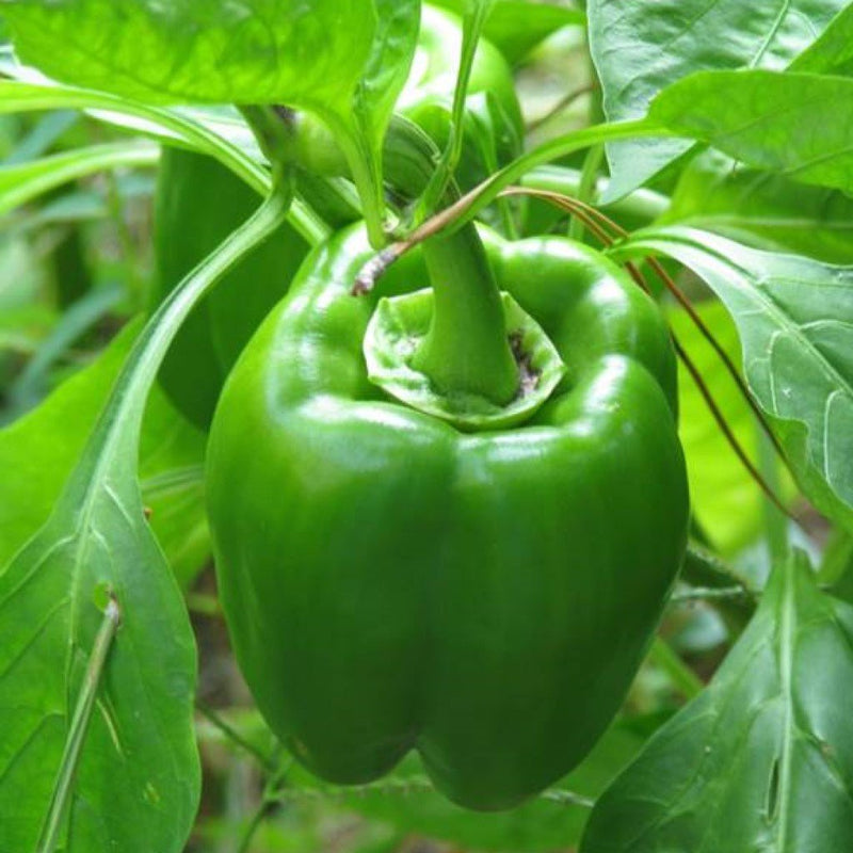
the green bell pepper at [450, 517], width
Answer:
0.082 metres
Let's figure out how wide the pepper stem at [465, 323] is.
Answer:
0.013 metres
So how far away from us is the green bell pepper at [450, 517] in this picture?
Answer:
0.453 metres
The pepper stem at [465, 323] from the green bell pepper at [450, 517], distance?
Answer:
0.037 metres
